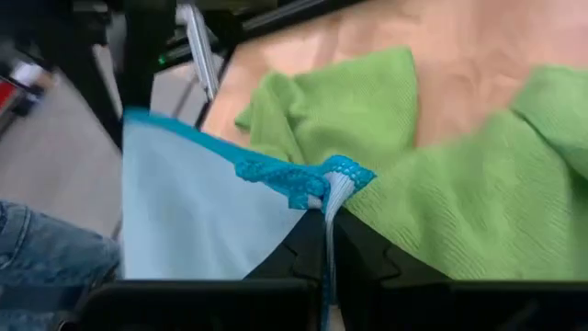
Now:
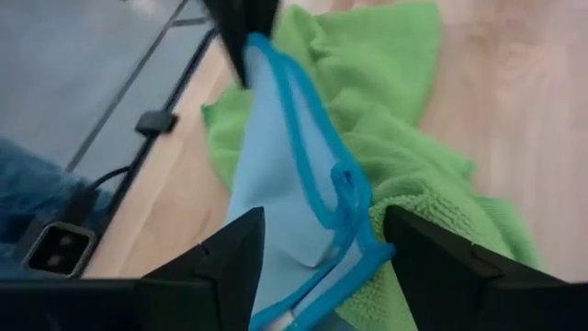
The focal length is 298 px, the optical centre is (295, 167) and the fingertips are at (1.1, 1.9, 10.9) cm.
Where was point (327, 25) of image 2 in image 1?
[307, 84]
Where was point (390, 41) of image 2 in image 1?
[367, 93]
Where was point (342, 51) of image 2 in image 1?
[320, 110]
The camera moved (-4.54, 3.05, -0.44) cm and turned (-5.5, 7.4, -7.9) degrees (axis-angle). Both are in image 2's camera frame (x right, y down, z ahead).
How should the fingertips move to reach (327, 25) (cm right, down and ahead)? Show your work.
Match in image 1: (307, 84)
Lens distortion: small
Without the rotation = (307, 84) rotated by (5.5, -7.4, 7.9) degrees = (282, 52)
Shift in x = 282 - 327 = -45 px
Pixels from centre = 282 - 295 = -13 px
Depth = (focal length · move right - pixels from centre · move ahead) / shift = (298 · (-4.54) - (-13) · (-0.44)) / (-45) = (-1352.92 - 5.72) / (-45) = -1358.64 / (-45) = 30.2 cm
Right of the camera = (x - centre x) · depth / focal length = (327 - 295) · 30.2 / 298 = 3.2 cm
Down from the camera = (y - centre y) · depth / focal length = (25 - 167) · 30.2 / 298 = -14.4 cm
From the fingertips = (right, down, depth) - fingertips = (3.2, -14.4, 30.2) - (1.1, 1.9, 10.9) = (2.1, -16.3, 19.3) cm
Is that point where the fingertips would close? no
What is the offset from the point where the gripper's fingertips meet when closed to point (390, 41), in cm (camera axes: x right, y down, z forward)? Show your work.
Match in image 1: (367, 93)
Lens distortion: small
Without the rotation = (367, 93) rotated by (5.5, -7.4, 7.9) degrees = (340, 72)
Shift in x = 340 - 390 = -50 px
Pixels from centre = 340 - 295 = 45 px
Depth = (focal length · move right - pixels from centre · move ahead) / shift = (298 · (-4.54) - 45 · (-0.44)) / (-50) = (-1352.92 - (-19.8)) / (-50) = -1333.12 / (-50) = 26.7 cm
Right of the camera = (x - centre x) · depth / focal length = (390 - 295) · 26.7 / 298 = 8.5 cm
Down from the camera = (y - centre y) · depth / focal length = (41 - 167) · 26.7 / 298 = -11.3 cm
From the fingertips = (right, down, depth) - fingertips = (8.5, -11.3, 26.7) - (1.1, 1.9, 10.9) = (7.4, -13.2, 15.8) cm
Is that point where the fingertips would close? no
